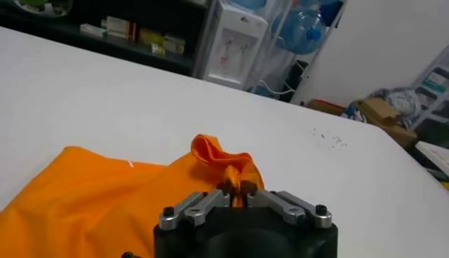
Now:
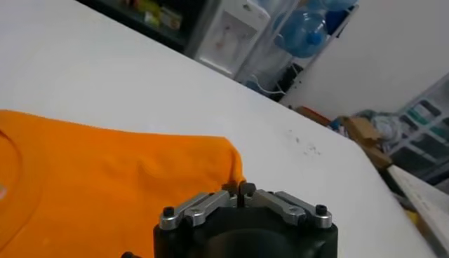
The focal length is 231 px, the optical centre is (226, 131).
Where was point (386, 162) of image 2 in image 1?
[412, 137]
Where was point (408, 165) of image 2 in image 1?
[435, 135]
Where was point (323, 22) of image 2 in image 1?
[318, 16]
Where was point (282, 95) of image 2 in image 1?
[292, 93]
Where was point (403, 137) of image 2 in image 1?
[423, 108]
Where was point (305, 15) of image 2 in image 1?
[300, 14]
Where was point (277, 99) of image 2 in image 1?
[288, 98]
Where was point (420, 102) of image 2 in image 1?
[433, 70]
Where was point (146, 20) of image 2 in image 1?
[154, 51]
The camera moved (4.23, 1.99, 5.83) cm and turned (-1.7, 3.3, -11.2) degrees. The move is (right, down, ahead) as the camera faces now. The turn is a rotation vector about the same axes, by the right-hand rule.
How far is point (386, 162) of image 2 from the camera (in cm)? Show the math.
In image 1: (412, 137)
Lens distortion: small
With the camera's turn undone = (412, 137) rotated by (1.7, -3.3, 11.2) degrees = (387, 163)
Shift in x = 387 - 386 = 1 px, too small to triangulate
Estimated depth ≈ 207.7 cm
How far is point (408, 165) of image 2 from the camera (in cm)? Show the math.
In image 1: (435, 135)
Lens distortion: small
With the camera's turn undone = (435, 135) rotated by (1.7, -3.3, 11.2) degrees = (408, 165)
Shift in x = 408 - 408 = 0 px, too small to triangulate
Estimated depth ≈ 234.6 cm
